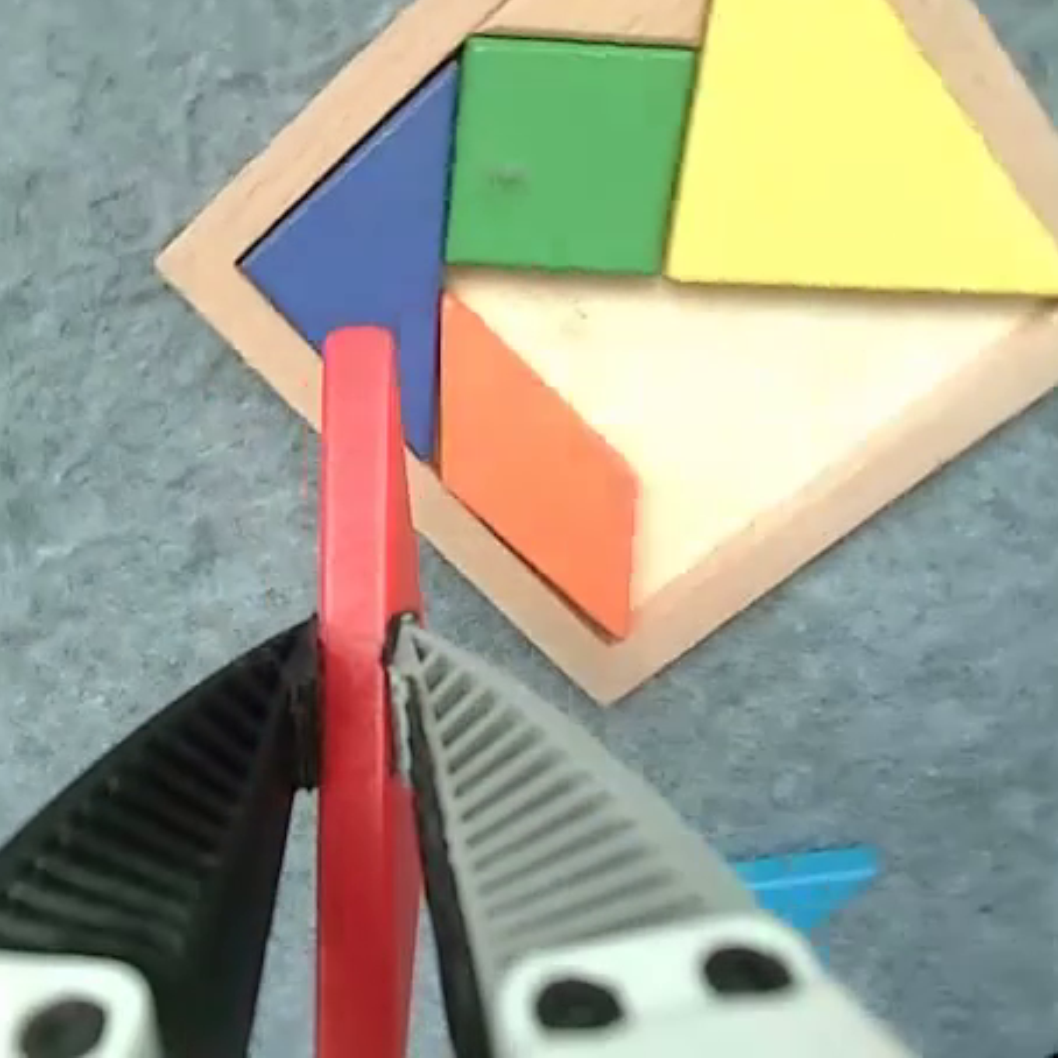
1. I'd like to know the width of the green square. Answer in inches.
Approximately 1.4in.
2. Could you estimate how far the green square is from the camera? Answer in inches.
About 6.4in from the camera.
